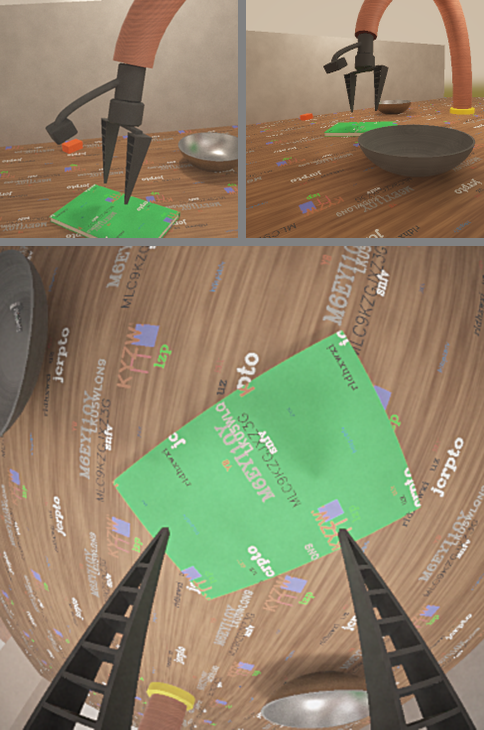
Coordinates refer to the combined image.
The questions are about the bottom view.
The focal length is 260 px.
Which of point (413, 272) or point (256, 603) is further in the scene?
point (256, 603)

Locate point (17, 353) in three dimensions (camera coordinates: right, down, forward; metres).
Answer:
(-0.230, -0.135, 0.173)

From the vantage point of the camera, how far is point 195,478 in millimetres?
186

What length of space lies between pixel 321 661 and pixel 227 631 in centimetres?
12.9

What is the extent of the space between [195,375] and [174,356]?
21mm

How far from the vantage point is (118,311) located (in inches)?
6.09

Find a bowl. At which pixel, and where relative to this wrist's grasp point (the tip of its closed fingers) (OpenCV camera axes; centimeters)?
(2, 349), offset (-27.0, -17.5, 2.9)

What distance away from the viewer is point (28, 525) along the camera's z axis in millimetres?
261

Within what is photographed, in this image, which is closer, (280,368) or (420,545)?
(280,368)

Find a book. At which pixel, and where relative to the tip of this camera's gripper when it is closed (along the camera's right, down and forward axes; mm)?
(273, 473), offset (15, -34, 33)

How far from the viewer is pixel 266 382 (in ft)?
0.503

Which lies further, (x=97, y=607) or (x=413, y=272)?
(x=97, y=607)

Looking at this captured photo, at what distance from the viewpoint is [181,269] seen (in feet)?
0.452

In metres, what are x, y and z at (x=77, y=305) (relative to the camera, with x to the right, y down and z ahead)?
(-0.141, -0.154, 0.155)

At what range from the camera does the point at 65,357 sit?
17.4 centimetres

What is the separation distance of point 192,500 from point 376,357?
0.542ft

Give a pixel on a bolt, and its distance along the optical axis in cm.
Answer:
(17, 311), 14.6 cm

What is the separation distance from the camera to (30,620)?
39.3 centimetres

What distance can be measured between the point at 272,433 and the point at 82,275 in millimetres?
216

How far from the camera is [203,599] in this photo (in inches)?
9.77
